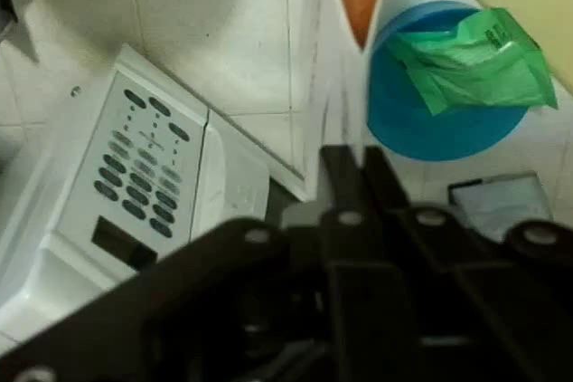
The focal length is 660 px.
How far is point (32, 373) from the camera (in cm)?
8.7
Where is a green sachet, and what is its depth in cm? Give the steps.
Pixel: (474, 64)
Edges: (403, 65), (543, 56)
Size in pixels = √((543 − 403)² + (65 − 56)²) = 140 px
Physical size ≈ 9.5 cm
Depth = focal length × physical size / size in pixels = 660 × 9.5 / 140 = 44.8 cm
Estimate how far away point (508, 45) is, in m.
0.421
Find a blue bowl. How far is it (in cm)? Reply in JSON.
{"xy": [442, 137], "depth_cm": 49.3}
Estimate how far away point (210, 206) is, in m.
0.394
